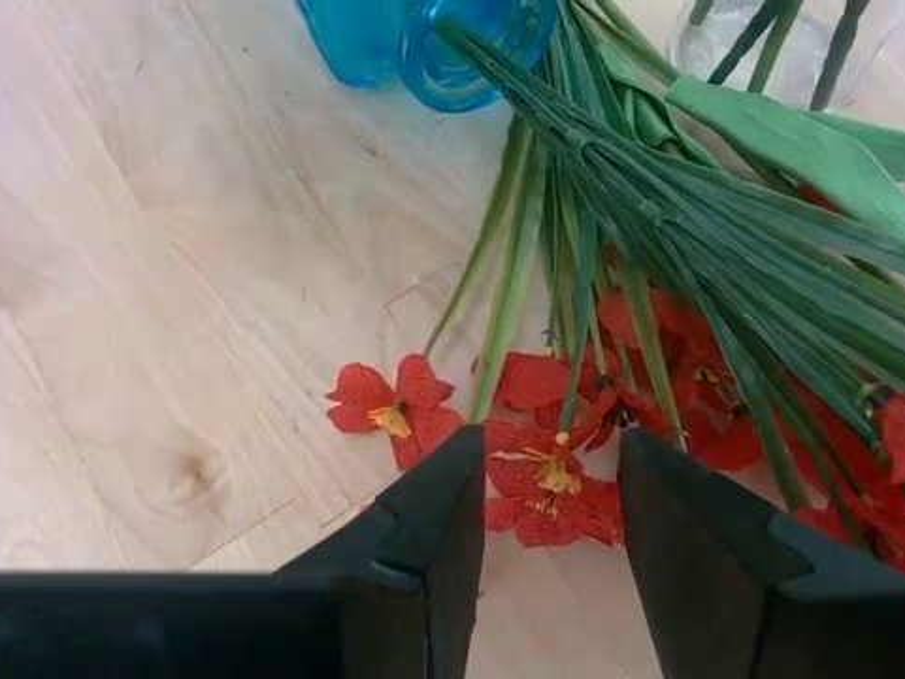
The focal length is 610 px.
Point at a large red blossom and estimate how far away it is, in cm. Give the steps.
Position in the image: (406, 412)
Edges: (367, 431), (431, 367)
Size in the image = √((431 - 367)² + (431 - 367)²) = 91 px
Actual size ≈ 2.5 cm
Distance = focal length × actual size / size in the image = 610 × 2.5 / 91 = 16.8 cm
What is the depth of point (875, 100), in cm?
19.5
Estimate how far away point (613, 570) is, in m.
0.157
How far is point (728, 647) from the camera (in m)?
0.066
